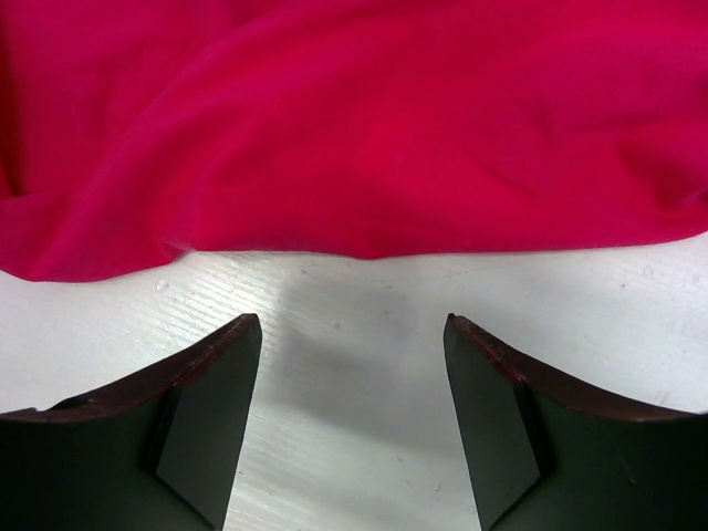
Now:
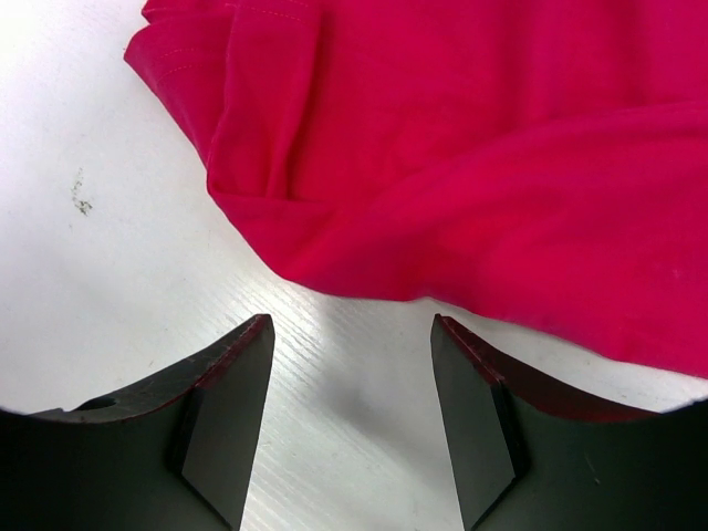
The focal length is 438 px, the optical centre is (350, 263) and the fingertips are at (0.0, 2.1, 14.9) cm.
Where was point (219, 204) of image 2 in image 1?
out of view
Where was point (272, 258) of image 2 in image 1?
[13, 264]
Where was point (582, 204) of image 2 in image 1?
[280, 109]
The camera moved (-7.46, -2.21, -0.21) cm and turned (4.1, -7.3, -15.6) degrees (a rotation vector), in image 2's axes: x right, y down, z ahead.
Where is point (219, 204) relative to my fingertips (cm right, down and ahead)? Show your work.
In image 1: out of view, so can't triangulate
Estimated depth ≈ 17.4 cm
Right of the camera = (x - centre x) · depth / focal length = (219 - 350) · 17.4 / 438 = -5.2 cm
Down from the camera = (y - centre y) · depth / focal length = (204 - 263) · 17.4 / 438 = -2.3 cm
Offset = (right, down, depth) - fingertips = (-5.2, -2.3, 17.4) - (0.0, 2.1, 14.9) = (-5.2, -4.4, 2.5) cm
Between the fingers? no
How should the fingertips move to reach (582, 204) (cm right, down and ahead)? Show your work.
In image 1: (280, 109)
Lens distortion: small
Without the rotation = (280, 109) rotated by (-4.1, 7.3, 15.6) degrees = (375, 139)
Shift in x = 375 - 582 = -207 px
Pixels from centre = 375 - 350 = 25 px
Depth = (focal length · move right - pixels from centre · move ahead) / shift = (438 · (-7.46) - 25 · (-0.21)) / (-207) = (-3267.48 - (-5.25)) / (-207) = -3262.23 / (-207) = 15.8 cm
Right of the camera = (x - centre x) · depth / focal length = (582 - 350) · 15.8 / 438 = 8.4 cm
Down from the camera = (y - centre y) · depth / focal length = (204 - 263) · 15.8 / 438 = -2.1 cm
Offset = (right, down, depth) - fingertips = (8.4, -2.1, 15.8) - (0.0, 2.1, 14.9) = (8.4, -4.2, 0.9) cm
Between the fingers? no
